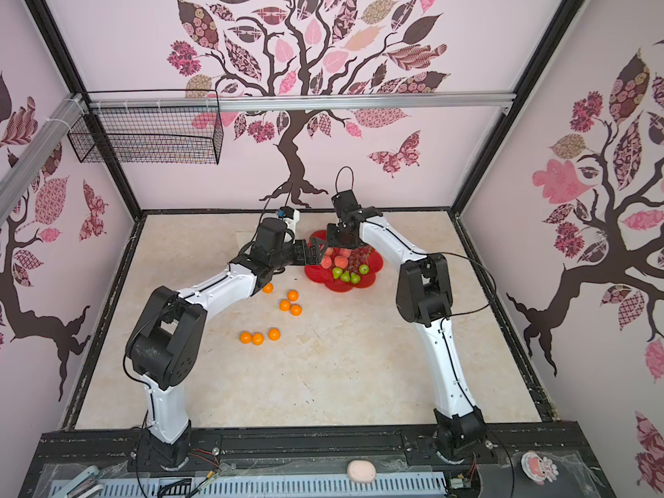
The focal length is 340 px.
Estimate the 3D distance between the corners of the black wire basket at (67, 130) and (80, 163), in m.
0.084
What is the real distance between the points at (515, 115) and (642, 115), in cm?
34.8
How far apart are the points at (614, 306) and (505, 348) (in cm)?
27.9
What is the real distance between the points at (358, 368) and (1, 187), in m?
0.893
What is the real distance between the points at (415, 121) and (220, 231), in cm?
72.3
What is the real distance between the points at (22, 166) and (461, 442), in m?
1.043
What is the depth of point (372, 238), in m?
0.779
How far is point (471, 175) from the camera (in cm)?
114.4
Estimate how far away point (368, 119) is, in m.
1.015
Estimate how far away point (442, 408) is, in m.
0.677
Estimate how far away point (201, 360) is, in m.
0.896
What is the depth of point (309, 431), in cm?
78.4
